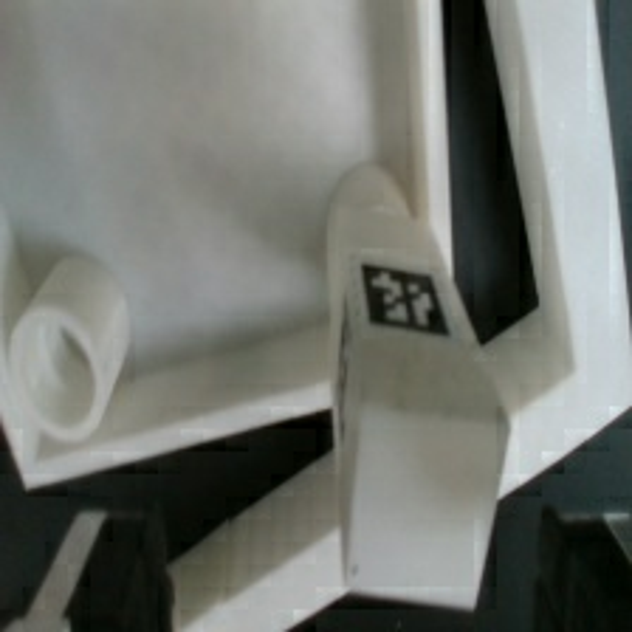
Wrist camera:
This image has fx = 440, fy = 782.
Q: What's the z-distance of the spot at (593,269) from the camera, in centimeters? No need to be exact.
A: It's 15 centimeters away.
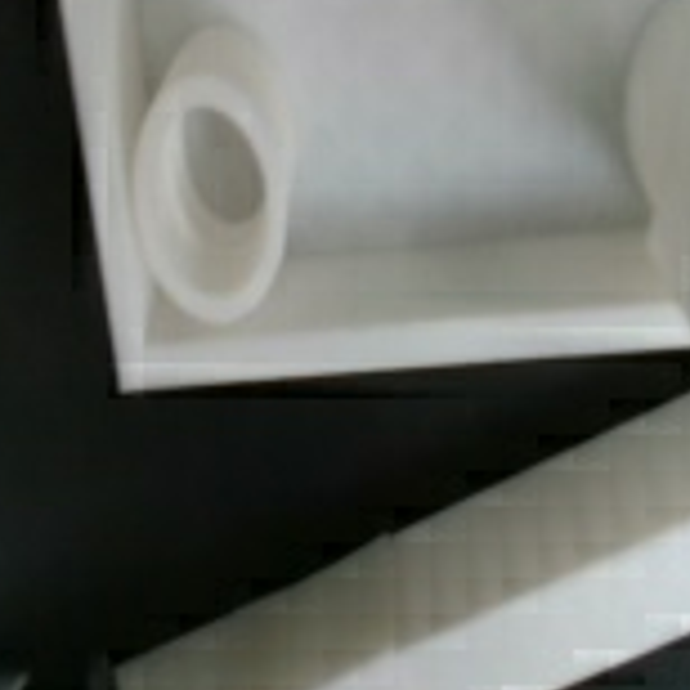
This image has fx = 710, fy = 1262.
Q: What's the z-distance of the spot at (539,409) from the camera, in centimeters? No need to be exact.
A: It's 20 centimeters away.
